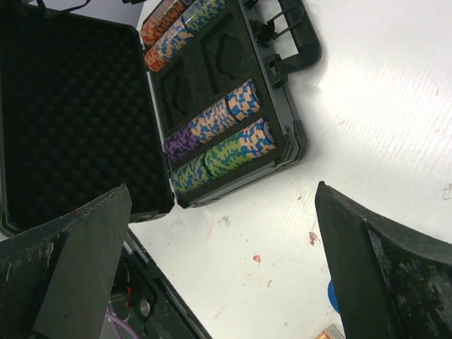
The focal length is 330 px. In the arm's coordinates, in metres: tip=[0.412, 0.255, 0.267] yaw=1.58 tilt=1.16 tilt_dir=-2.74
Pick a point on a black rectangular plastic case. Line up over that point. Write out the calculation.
Black rectangular plastic case: pixel (76, 99)
Spot straight below the gripper: (392, 192)
Gap right in the image ~ -0.376 m
Gap up in the image ~ 0.139 m
Image right, in the arm's axes = (cos(yaw), sin(yaw)) = (cos(1.58), sin(1.58)) = (-0.009, 1.000)
Image up, in the arm's axes = (-sin(yaw), cos(yaw)) = (-1.000, -0.009)
Move = gap right * image right + gap up * image up = -0.376 * (-0.009, 1.000) + 0.139 * (-1.000, -0.009) = (-0.136, -0.377) m
Target = tip + move = (0.412, 0.255) + (-0.136, -0.377) = (0.276, -0.122) m
Distance to move = sqrt((-0.136)**2 + (-0.377)**2) = 0.401 m
Lined up to begin with (within 0.02 m)? 0.401 >= 0.02, so no
